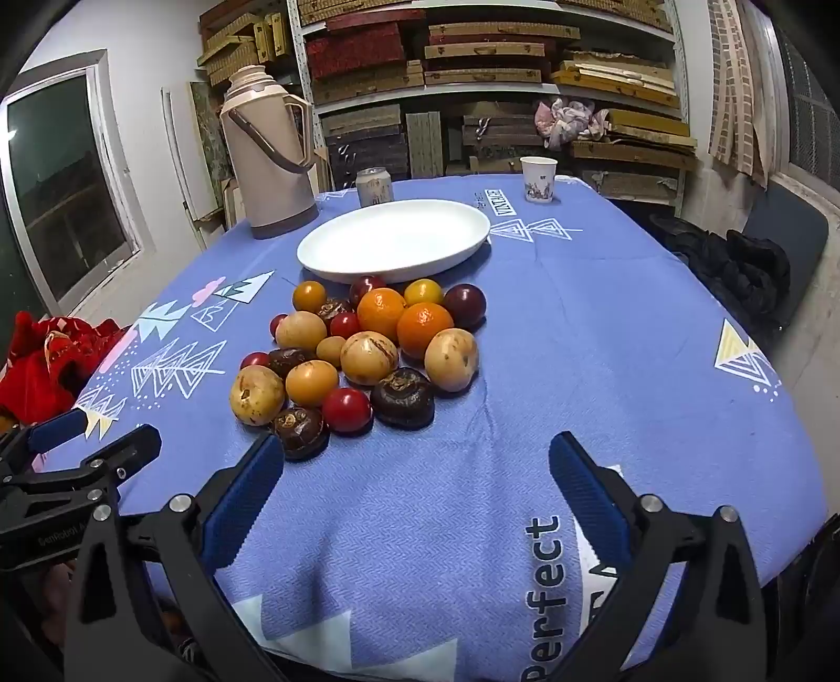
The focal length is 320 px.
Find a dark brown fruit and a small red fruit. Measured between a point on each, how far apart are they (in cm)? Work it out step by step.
Dark brown fruit: pixel (403, 396), depth ~ 21.3 cm
Small red fruit: pixel (345, 411), depth ~ 20.6 cm
Gap in the image plane ~ 3.9 cm
Depth gap = 21.3 - 20.6 = 0.7 cm
Distance = sqrt(gap in the image plane**2 + depth gap**2) = sqrt(3.9**2 + 0.7**2) = 4.0 cm
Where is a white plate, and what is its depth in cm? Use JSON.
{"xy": [415, 237], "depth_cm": 45.0}
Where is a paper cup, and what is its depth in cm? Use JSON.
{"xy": [538, 169], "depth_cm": 49.8}
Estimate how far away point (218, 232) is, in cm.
151.4
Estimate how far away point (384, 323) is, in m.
0.26
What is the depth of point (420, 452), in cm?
19.8
